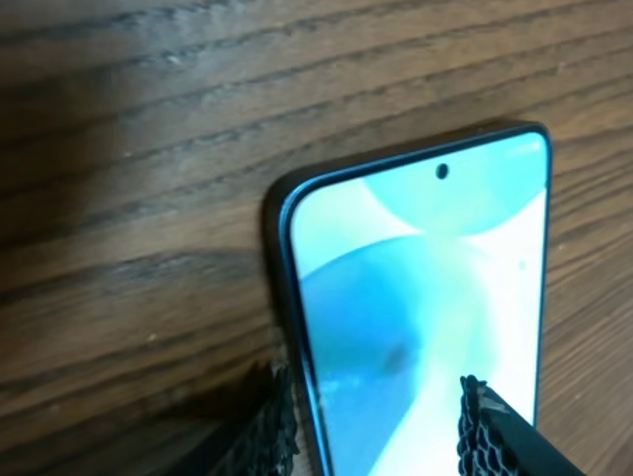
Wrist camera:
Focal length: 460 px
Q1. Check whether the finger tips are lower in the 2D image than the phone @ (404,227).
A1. Yes.

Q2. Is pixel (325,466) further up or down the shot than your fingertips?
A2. Pixel (325,466) is further down in the shot.

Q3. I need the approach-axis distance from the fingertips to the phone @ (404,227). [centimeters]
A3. Estimated 1.6 centimeters.

